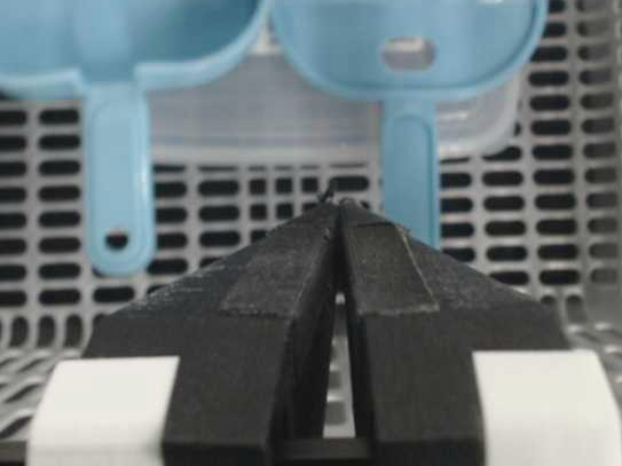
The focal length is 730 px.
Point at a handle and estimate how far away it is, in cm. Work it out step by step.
Pixel: (118, 190)
Edges: (118, 84), (120, 275)
Apparent size = sqrt((120 - 118)**2 + (275 - 84)**2) = 191 px
Actual size ~ 8.0 cm
Distance = focal length * actual size / apparent size = 730 * 8.0 / 191 = 30.6 cm
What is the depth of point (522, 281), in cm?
41.4
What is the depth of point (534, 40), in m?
0.326
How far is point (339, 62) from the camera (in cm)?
32.9
